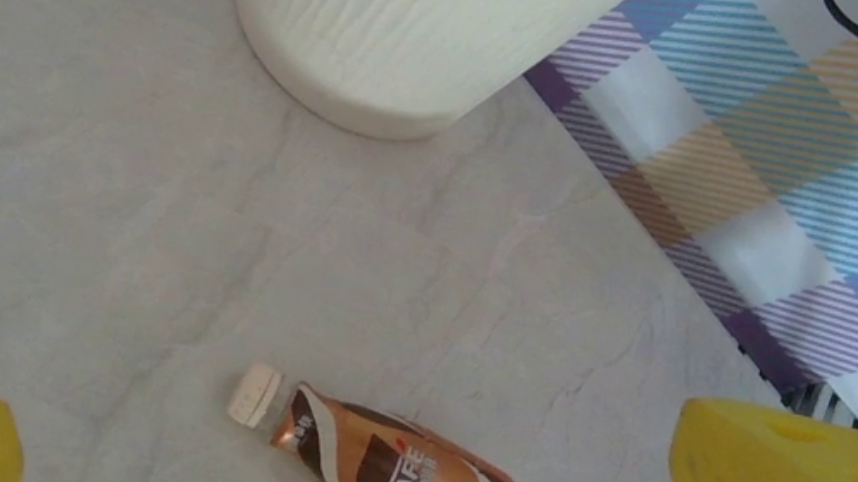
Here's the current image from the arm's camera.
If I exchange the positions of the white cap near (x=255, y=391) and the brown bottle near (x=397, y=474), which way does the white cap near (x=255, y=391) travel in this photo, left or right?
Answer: Right.
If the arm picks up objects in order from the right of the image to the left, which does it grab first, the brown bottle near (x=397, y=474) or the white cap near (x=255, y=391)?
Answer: The brown bottle.
